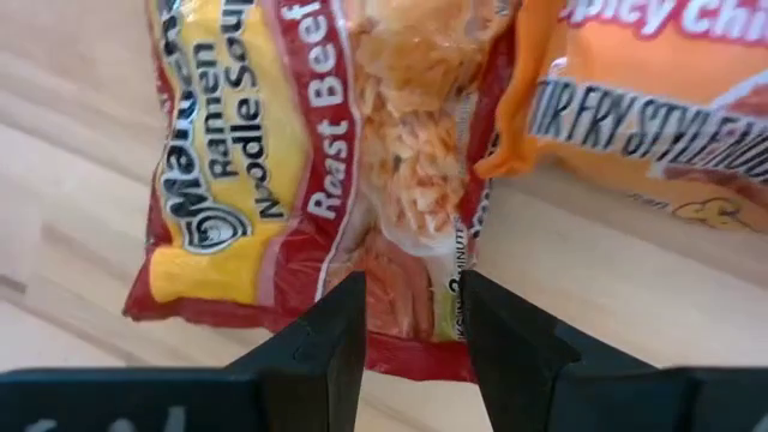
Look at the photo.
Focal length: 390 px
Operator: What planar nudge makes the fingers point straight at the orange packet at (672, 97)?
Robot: right by 5.7 cm; up by 5.1 cm
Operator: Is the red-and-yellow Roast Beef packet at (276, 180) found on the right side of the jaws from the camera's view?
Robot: no
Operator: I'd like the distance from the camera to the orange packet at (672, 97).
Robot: approx. 8.9 cm
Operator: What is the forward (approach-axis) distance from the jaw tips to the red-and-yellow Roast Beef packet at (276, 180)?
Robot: approx. 1.5 cm
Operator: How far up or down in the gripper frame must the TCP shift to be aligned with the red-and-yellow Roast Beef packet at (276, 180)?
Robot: up by 2.6 cm
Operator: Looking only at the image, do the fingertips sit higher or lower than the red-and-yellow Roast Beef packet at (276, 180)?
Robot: lower
